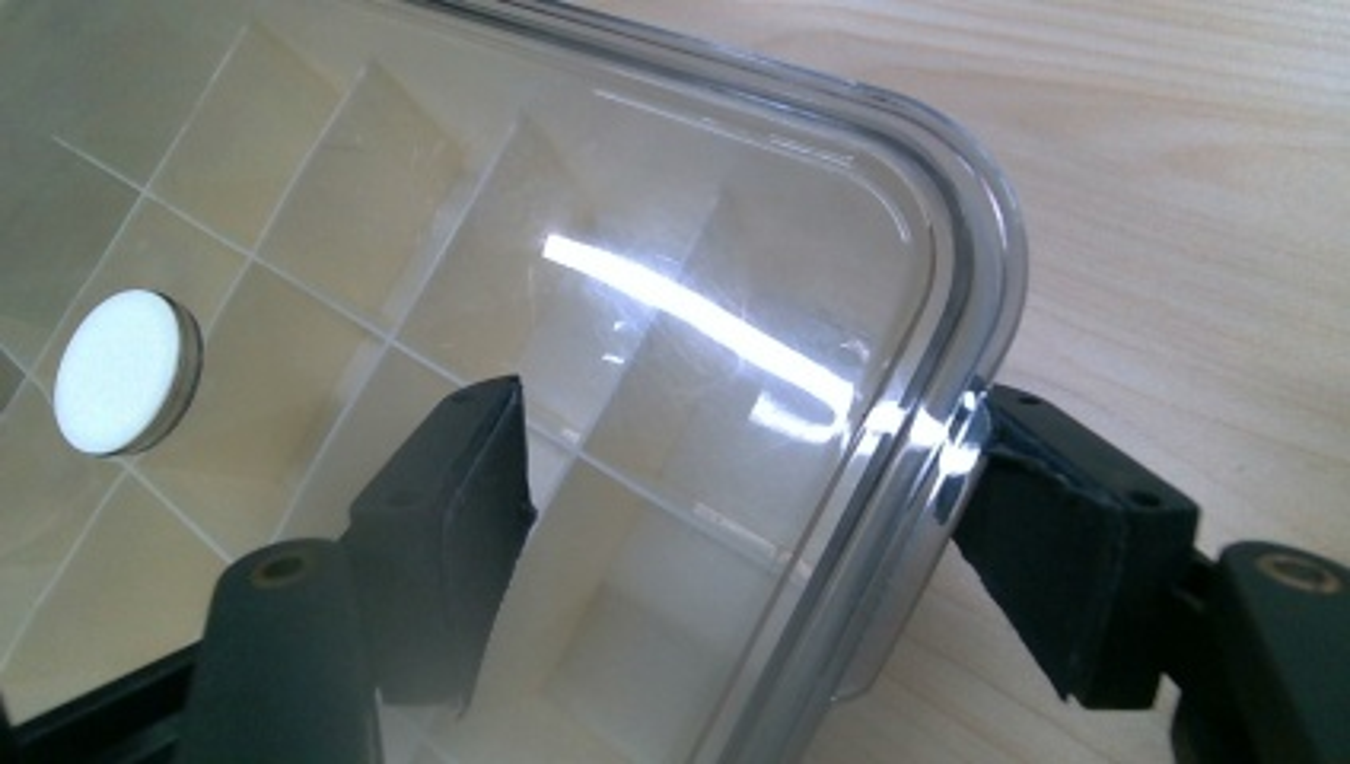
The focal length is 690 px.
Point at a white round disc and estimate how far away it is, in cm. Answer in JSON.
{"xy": [125, 351], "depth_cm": 14.1}
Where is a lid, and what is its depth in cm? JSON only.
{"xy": [523, 218], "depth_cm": 18.0}
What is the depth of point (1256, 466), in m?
0.145
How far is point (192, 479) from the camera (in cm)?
18.9
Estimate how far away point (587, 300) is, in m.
0.201
